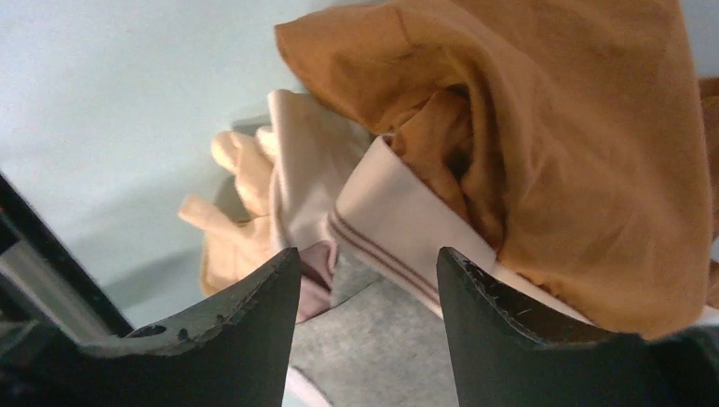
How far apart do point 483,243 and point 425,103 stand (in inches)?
2.46

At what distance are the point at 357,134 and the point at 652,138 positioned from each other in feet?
0.407

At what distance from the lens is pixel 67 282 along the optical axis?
240 mm

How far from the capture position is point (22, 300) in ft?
0.784

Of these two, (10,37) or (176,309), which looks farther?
(176,309)

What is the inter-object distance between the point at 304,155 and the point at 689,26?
0.663ft

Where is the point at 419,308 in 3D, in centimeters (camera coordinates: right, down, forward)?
(2.6, 4.6, 17.3)

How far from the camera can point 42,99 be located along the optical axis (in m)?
0.191

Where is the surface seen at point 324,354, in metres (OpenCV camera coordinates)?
(-0.016, 0.070, 0.186)

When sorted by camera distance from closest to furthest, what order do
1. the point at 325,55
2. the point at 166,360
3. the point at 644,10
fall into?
the point at 166,360 → the point at 325,55 → the point at 644,10

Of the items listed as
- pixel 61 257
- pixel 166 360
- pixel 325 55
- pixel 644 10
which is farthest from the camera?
pixel 61 257

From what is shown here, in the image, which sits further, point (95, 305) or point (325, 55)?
point (95, 305)

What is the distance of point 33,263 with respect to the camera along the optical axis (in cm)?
23.2

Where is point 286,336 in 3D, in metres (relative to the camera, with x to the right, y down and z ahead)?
(-0.023, 0.042, 0.125)

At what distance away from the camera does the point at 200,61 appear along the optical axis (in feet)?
0.620

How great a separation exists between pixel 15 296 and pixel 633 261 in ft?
1.074

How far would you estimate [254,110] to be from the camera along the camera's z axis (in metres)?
0.201

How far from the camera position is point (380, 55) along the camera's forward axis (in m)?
0.128

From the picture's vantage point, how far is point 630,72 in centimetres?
15.5

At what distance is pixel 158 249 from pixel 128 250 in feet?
0.055

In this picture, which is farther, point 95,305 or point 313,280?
point 95,305

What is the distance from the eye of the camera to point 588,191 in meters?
0.146

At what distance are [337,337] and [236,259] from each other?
0.071m
